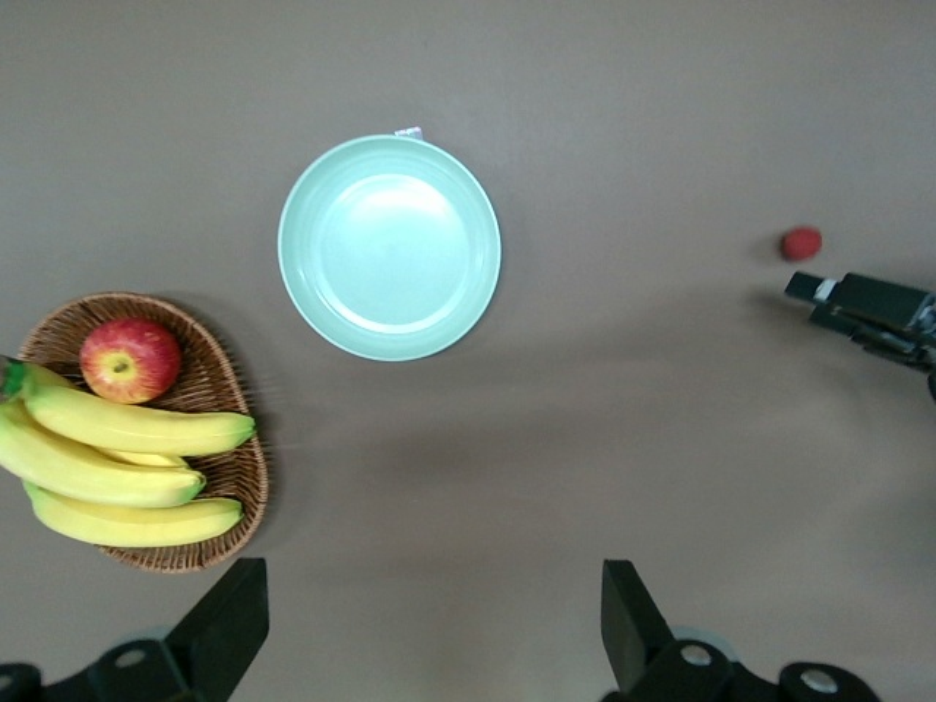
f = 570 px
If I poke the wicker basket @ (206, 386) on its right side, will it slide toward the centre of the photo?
no
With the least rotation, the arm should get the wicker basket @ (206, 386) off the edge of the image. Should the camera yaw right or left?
right
